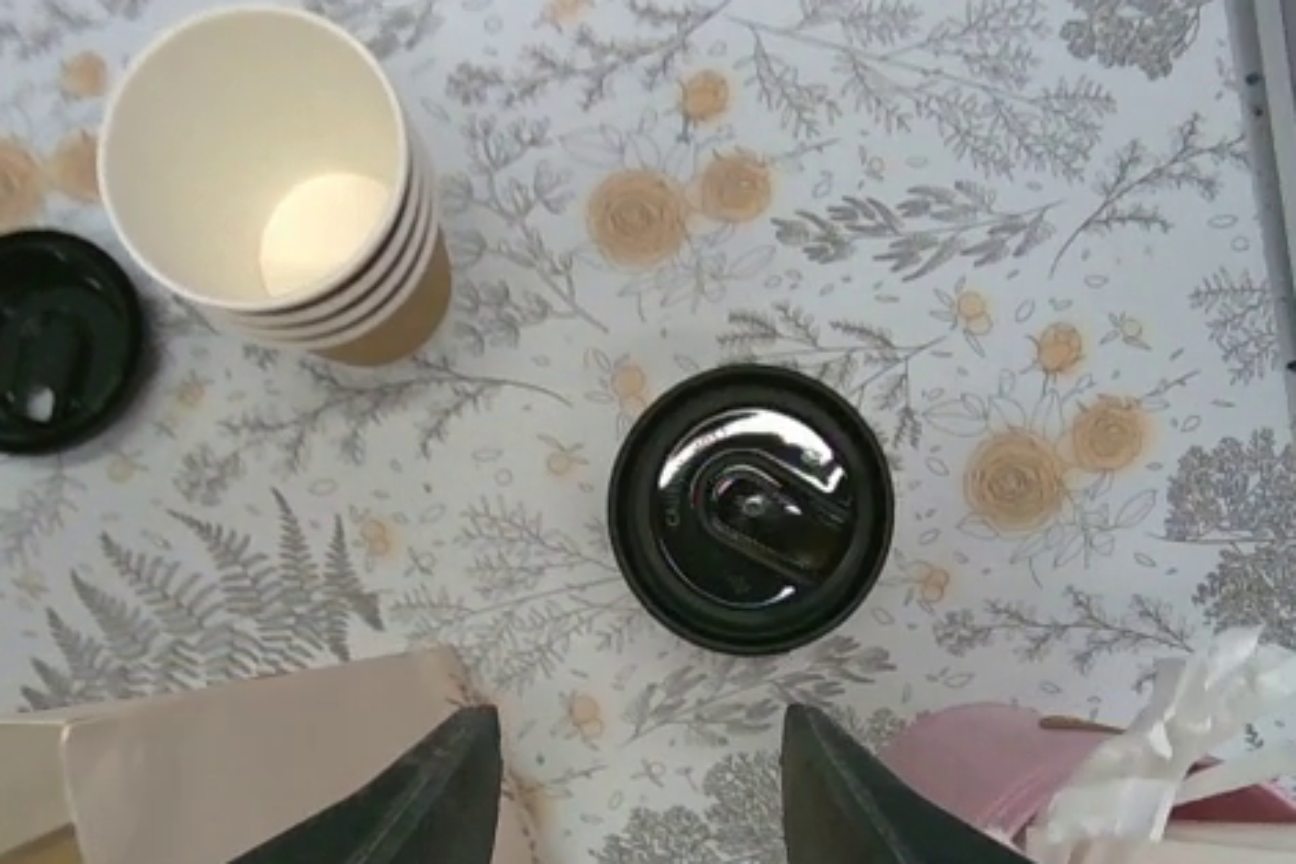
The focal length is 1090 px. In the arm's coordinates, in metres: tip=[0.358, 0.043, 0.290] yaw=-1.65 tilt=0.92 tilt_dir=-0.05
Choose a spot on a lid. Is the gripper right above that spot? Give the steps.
Lid: at (747, 482)
Spot straight below the gripper: (668, 675)
Offset right in the image: about 0.025 m
Offset up in the image: about 0.060 m
Image right, in the arm's axes = (cos(yaw), sin(yaw)) = (cos(-1.65), sin(-1.65)) = (-0.079, -0.997)
Image up, in the arm's axes = (-sin(yaw), cos(yaw)) = (0.997, -0.079)
Move = offset right * image right + offset up * image up = 0.025 * (-0.079, -0.997) + 0.060 * (0.997, -0.079) = (0.058, -0.030) m
New position = tip + move = (0.358, 0.043) + (0.058, -0.030) = (0.416, 0.013) m
Distance to move = sqrt(0.058^2 + (-0.030)^2) = 0.065 m
Lined up (within 0.02 m)? 0.065 >= 0.02, so no
